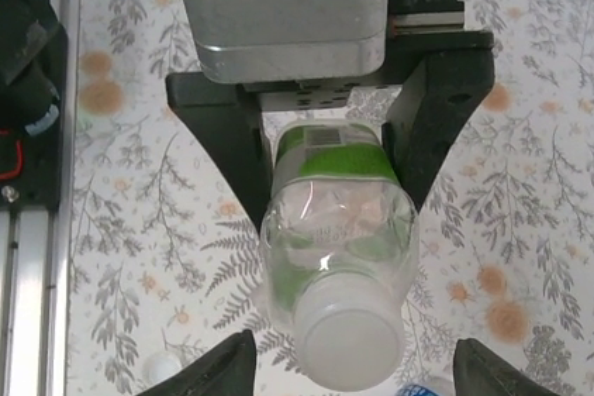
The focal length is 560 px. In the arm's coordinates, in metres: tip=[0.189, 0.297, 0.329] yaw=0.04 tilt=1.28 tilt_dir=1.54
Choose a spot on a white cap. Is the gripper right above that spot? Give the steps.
White cap: pixel (349, 329)
Going straight down, the gripper lands at: (348, 356)
Error right in the image ≈ -0.001 m
Error up in the image ≈ 0.006 m
Image right, in the arm's axes = (cos(yaw), sin(yaw)) = (cos(0.04), sin(0.04)) = (0.999, 0.040)
Image up, in the arm's axes = (-sin(yaw), cos(yaw)) = (-0.040, 0.999)
Move = error right × image right + error up × image up = -0.001 × (0.999, 0.040) + 0.006 × (-0.040, 0.999) = (-0.001, 0.006) m
Target = tip + move = (0.189, 0.297) + (-0.001, 0.006) = (0.188, 0.303) m
Distance to move = √((-0.001)² + 0.006²) = 0.006 m
Lined up (within 0.02 m)? 0.006 < 0.02, so yes
